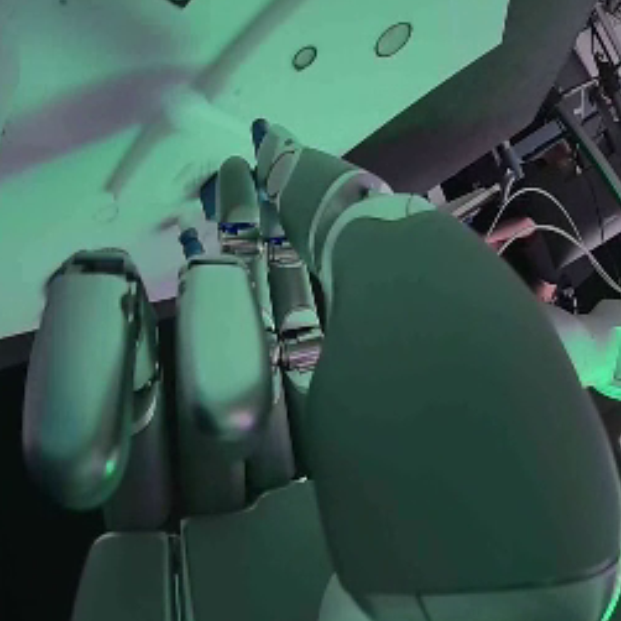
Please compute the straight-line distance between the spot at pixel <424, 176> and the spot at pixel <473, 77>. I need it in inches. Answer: About 9.9 inches apart.
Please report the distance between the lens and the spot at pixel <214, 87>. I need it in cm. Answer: Estimated at 13.0 centimetres.
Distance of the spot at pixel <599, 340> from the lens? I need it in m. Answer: Approximately 0.303 metres.
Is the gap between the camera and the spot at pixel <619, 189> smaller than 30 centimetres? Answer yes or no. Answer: no
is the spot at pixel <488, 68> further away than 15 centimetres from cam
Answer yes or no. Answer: yes
